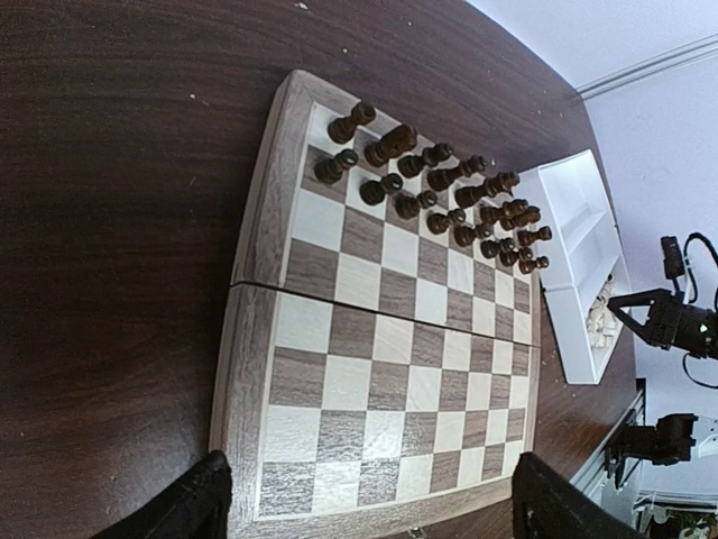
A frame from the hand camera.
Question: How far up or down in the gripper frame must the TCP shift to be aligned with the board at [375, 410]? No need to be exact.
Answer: Move 7cm down.

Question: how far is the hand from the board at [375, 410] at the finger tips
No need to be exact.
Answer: 12cm from the fingertips.

